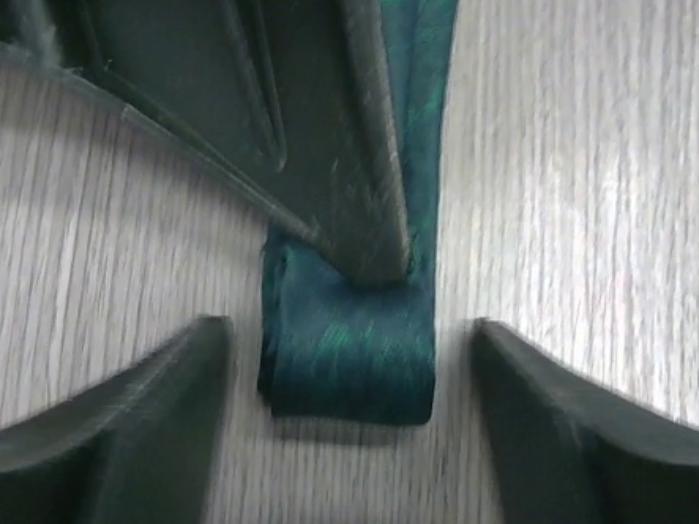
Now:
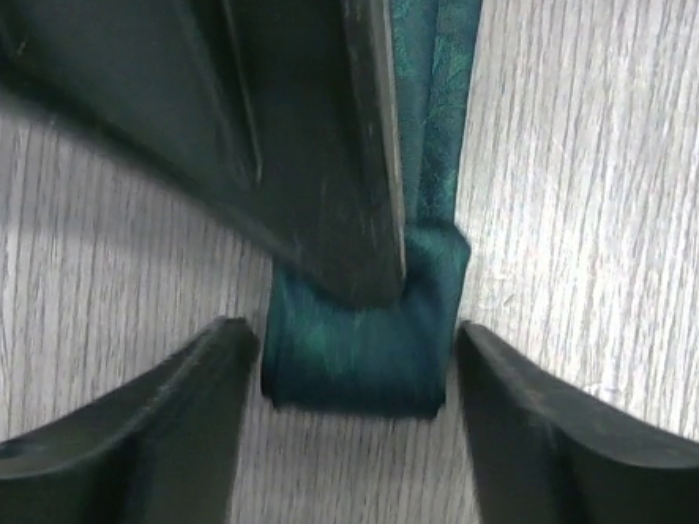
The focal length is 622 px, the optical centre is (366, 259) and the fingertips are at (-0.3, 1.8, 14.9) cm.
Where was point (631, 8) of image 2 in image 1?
[634, 56]
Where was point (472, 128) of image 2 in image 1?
[498, 167]
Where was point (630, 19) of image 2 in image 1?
[634, 66]
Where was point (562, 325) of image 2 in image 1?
[605, 354]
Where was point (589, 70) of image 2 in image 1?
[602, 111]
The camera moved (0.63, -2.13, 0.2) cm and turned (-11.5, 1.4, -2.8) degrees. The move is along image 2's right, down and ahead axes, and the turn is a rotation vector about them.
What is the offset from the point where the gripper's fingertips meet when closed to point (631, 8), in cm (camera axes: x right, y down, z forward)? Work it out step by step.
Same point in image 1: (634, 56)
Lens distortion: small
Corrected for the turn = (634, 56) rotated by (11.5, -1.4, 2.8) degrees = (653, -76)
Shift in y = -76 − 8 = -84 px
Pixels from centre = -76 − 259 = -335 px
Depth = (focal length × move down − pixels from centre × move ahead) / shift = (622 × (-2.13) − (-335) × 0.2) / (-84) = (-1324.86 − (-67)) / (-84) = -1257.86 / (-84) = 15.0 cm
Right of the camera = (x − centre x) × depth / focal length = (631 − 366) × 15.0 / 622 = 6.4 cm
Down from the camera = (y − centre y) × depth / focal length = (8 − 259) × 15.0 / 622 = -6.1 cm
Offset = (right, down, depth) − fingertips = (6.4, -6.1, 15.0) − (-0.3, 1.8, 14.9) = (6.7, -7.9, 0.1) cm
Would closing now pinch that exact spot? no
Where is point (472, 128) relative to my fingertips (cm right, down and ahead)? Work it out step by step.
Same point in image 1: (498, 167)
Lens distortion: small
Corrected for the turn = (498, 167) rotated by (11.5, -1.4, 2.8) degrees = (496, 41)
Shift in y = 41 − 128 = -87 px
Pixels from centre = 41 − 259 = -218 px
Depth = (focal length × move down − pixels from centre × move ahead) / shift = (622 × (-2.13) − (-218) × 0.2) / (-87) = (-1324.86 − (-43.6)) / (-87) = -1281.26 / (-87) = 14.7 cm
Right of the camera = (x − centre x) × depth / focal length = (472 − 366) × 14.7 / 622 = 2.5 cm
Down from the camera = (y − centre y) × depth / focal length = (128 − 259) × 14.7 / 622 = -3.1 cm
Offset = (right, down, depth) − fingertips = (2.5, -3.1, 14.7) − (-0.3, 1.8, 14.9) = (2.8, -4.9, -0.2) cm
Would closing now pinch that exact spot? no
